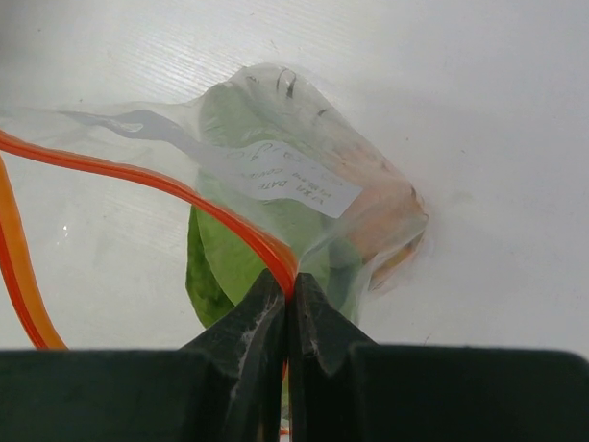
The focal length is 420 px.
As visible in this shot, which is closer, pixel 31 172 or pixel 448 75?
pixel 448 75

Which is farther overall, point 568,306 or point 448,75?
point 568,306

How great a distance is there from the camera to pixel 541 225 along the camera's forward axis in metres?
0.381

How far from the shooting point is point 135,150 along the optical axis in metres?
0.367

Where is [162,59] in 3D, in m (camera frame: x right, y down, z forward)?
(-0.117, -0.144, 0.367)

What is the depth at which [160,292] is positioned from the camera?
0.407m

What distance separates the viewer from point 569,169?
14.63 inches

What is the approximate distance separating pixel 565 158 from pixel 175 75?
358 millimetres

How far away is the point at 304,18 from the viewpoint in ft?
1.172

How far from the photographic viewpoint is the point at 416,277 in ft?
1.294

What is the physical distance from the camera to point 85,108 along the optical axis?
0.377 m

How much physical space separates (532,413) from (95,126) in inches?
16.28

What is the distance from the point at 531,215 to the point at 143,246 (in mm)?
366

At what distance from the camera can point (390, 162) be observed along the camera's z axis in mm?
376

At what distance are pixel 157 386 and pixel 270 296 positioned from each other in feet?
0.259

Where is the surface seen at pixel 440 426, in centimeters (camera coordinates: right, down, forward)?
(1.1, 1.5, 3.0)

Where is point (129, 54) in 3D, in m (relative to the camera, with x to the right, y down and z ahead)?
(-0.148, -0.149, 0.368)

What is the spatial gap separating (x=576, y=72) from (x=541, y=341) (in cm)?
25.0

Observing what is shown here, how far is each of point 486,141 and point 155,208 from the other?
311mm

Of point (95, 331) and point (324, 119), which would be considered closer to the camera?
point (324, 119)

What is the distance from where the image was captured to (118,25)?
36.3cm
